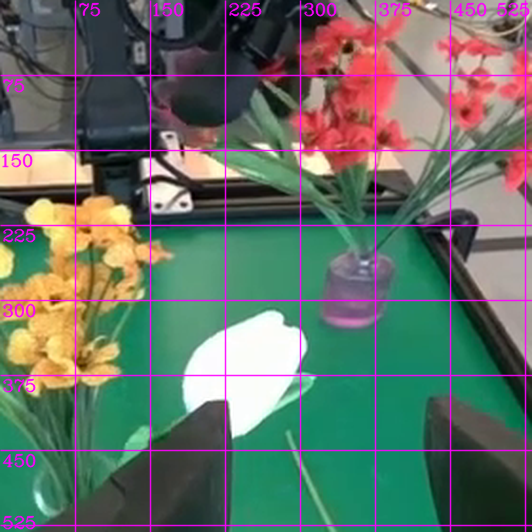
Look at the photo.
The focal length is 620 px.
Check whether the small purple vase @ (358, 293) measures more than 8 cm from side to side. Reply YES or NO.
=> NO
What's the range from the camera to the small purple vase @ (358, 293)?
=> 60.1 cm
